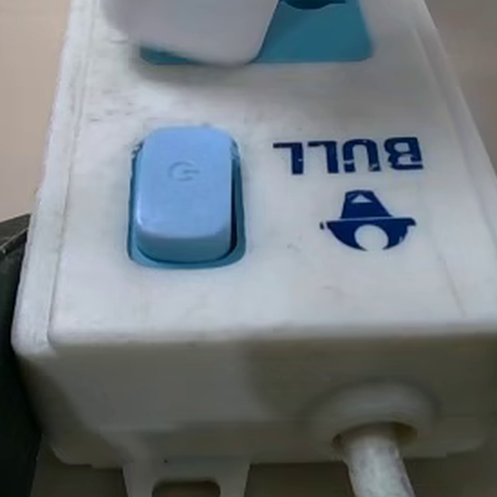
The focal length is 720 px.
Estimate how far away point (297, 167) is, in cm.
8.4
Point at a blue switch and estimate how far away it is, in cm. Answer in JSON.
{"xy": [179, 190], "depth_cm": 7.8}
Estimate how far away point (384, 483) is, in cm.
7.4
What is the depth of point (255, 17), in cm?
8.9
